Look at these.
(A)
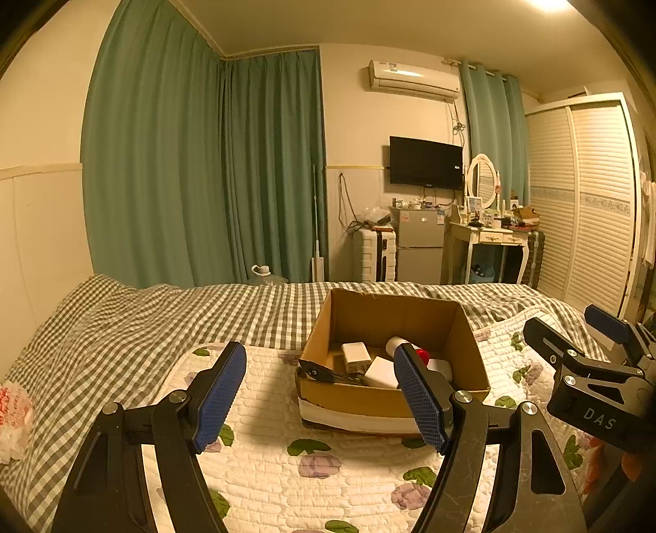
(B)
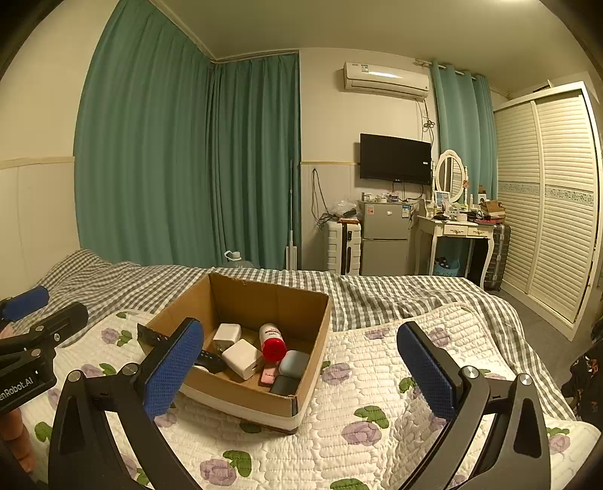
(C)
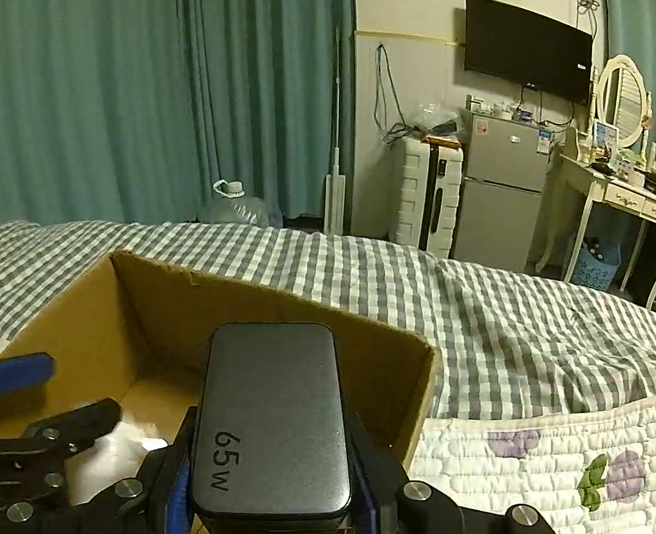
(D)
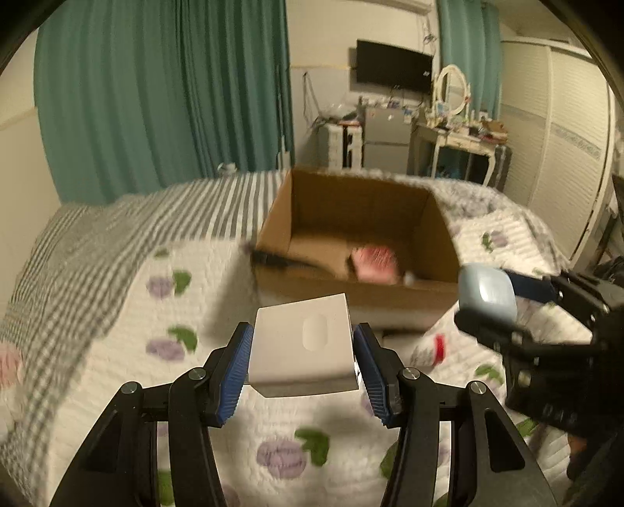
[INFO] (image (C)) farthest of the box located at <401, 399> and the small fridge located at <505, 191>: The small fridge
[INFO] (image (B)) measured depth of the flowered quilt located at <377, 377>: 1.0 feet
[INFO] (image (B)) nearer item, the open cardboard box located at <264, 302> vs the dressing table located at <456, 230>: The open cardboard box
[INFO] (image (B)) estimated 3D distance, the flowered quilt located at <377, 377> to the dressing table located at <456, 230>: 6.1 feet
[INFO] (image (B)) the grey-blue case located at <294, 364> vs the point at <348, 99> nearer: The grey-blue case located at <294, 364>
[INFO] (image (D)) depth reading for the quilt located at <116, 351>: 0.7 feet
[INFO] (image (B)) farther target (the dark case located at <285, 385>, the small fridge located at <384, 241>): The small fridge
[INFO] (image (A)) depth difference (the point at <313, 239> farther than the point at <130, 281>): 4.3 feet
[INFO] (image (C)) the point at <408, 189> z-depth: 5.3 feet
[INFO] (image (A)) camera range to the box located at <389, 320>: 1.3 feet
